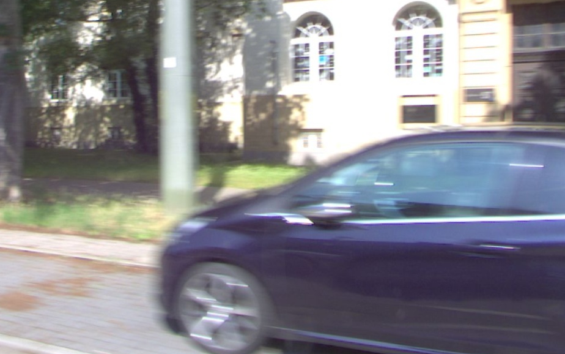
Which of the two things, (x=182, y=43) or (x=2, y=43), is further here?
(x=2, y=43)

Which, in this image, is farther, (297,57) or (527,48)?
(297,57)

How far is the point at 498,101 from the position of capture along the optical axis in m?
18.0

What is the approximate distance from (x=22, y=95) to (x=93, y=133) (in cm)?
2185

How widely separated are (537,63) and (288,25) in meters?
7.34

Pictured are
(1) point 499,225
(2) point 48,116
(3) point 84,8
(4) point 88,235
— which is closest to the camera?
(1) point 499,225

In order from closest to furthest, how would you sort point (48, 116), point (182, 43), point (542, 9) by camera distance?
point (182, 43) < point (542, 9) < point (48, 116)

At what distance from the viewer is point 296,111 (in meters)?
20.2

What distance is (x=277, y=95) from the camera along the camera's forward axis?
2024 centimetres

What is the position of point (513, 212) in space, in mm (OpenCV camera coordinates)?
(1171, 166, 3400)

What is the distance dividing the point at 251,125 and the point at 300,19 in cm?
381

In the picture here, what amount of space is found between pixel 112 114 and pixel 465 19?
18748 millimetres

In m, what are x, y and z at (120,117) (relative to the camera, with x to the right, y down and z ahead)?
(-8.44, -2.91, 30.17)

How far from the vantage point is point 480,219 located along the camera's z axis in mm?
3516

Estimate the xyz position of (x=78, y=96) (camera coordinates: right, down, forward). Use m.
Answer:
(-11.05, -4.14, 31.11)

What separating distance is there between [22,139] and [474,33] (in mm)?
13124

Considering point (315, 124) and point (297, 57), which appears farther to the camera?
point (297, 57)

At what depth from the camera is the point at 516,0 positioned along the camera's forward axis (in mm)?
18123

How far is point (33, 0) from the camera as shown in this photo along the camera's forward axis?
51.1 feet

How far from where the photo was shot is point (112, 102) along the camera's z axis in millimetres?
30520

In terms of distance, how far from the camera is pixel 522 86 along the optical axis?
18.5 meters

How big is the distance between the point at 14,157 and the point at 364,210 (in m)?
7.77

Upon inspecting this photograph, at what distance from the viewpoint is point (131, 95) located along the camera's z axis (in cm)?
3009
